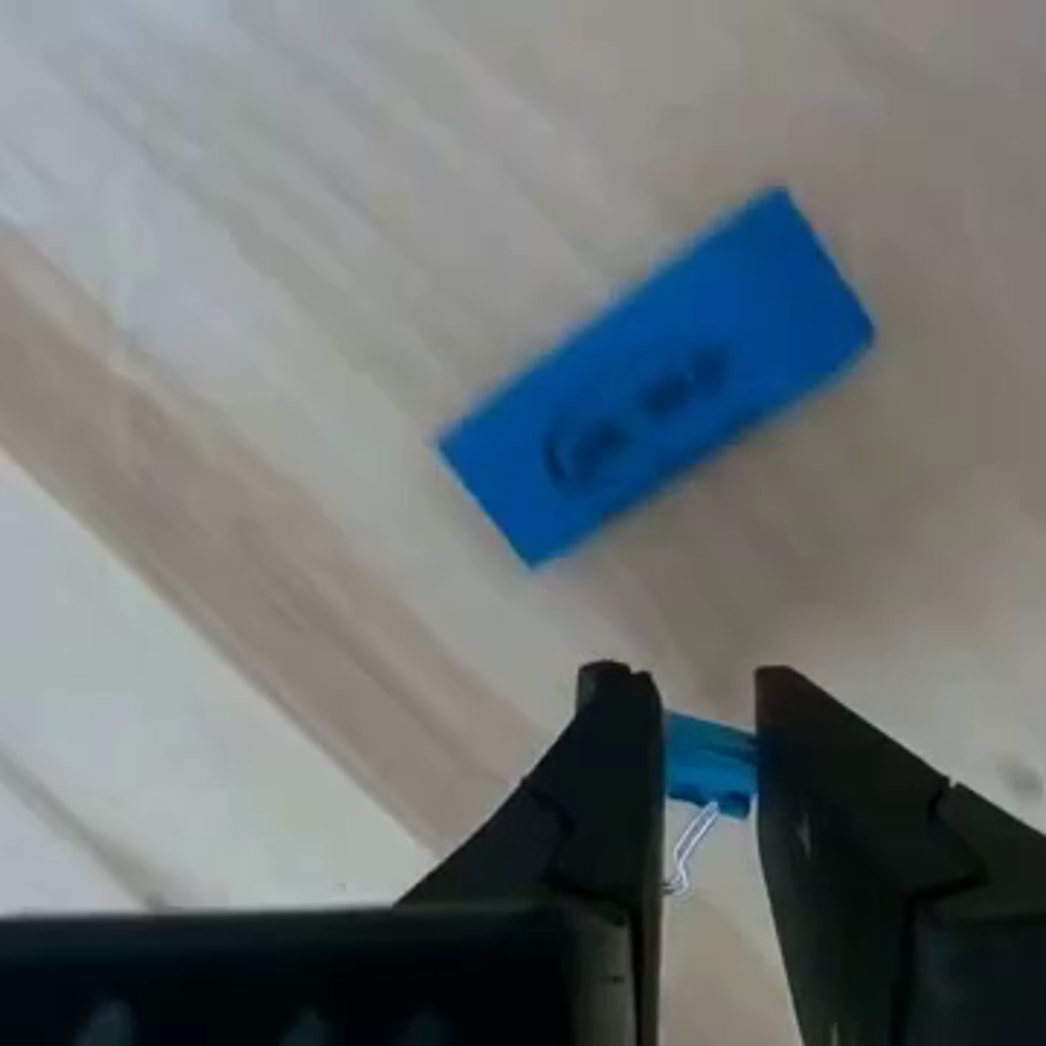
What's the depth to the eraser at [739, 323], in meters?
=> around 0.106 meters
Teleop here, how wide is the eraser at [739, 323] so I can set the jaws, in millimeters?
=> around 20 millimeters
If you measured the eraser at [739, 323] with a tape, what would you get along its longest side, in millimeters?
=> around 49 millimeters
